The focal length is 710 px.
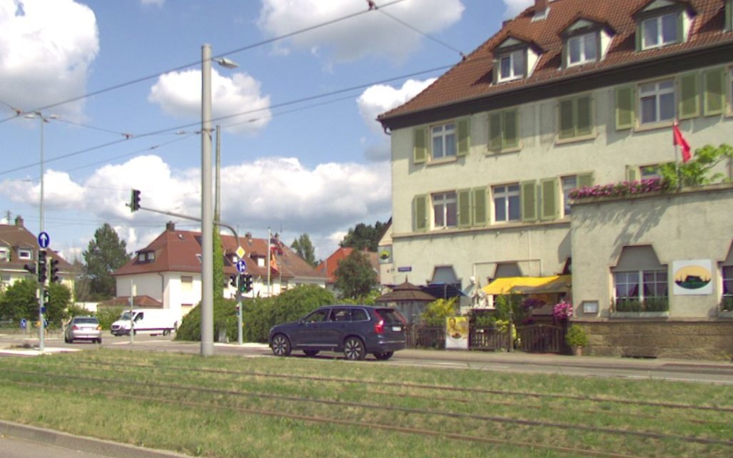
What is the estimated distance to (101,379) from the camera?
13155mm

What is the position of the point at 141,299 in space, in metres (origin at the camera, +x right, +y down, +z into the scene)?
(-23.47, 7.16, 71.70)

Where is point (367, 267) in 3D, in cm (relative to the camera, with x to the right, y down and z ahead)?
(-4, 351, 6633)

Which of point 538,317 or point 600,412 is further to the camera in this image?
point 538,317

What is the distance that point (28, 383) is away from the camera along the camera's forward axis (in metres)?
12.8

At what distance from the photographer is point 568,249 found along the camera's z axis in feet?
96.8

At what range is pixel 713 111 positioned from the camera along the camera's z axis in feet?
89.8

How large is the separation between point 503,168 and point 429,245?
14.7 feet

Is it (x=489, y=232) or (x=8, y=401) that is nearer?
(x=8, y=401)

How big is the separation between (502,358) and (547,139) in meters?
10.7

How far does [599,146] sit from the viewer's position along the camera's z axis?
29.3m

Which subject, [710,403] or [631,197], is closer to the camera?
[710,403]

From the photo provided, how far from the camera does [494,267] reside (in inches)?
1223

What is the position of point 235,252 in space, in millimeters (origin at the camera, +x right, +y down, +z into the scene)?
(-5922, 1009, 31710)

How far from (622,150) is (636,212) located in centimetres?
554

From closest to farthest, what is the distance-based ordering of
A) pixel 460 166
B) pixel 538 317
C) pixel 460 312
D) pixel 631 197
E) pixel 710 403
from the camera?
pixel 710 403, pixel 631 197, pixel 460 312, pixel 538 317, pixel 460 166

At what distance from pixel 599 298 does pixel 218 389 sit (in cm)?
1593

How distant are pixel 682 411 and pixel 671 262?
14.6m

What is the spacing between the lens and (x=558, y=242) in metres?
29.7

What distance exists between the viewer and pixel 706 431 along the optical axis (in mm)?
8271

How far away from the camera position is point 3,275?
65.4 metres

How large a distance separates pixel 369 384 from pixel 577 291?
13.4 m

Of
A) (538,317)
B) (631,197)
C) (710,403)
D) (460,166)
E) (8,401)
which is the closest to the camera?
(8,401)
